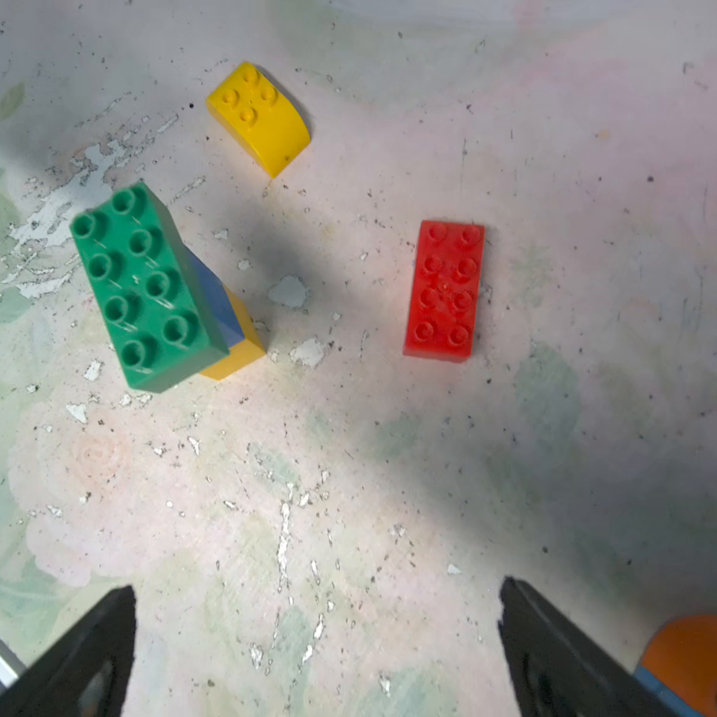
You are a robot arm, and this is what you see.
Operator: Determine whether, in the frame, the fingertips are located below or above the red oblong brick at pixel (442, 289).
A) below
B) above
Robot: A
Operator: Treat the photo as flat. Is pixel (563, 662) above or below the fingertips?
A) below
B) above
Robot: A
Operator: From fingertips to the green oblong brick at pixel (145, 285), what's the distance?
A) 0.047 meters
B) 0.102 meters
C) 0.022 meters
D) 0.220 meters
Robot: B
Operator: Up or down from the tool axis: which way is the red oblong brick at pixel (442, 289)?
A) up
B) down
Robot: A
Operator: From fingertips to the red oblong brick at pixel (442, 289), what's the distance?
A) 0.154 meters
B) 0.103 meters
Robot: A
